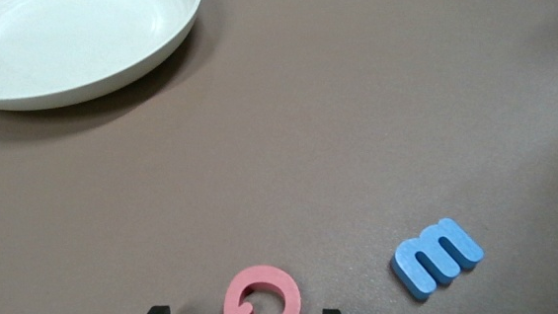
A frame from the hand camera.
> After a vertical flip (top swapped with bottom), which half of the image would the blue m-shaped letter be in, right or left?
Right.
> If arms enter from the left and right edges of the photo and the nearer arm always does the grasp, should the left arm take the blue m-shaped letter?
No.
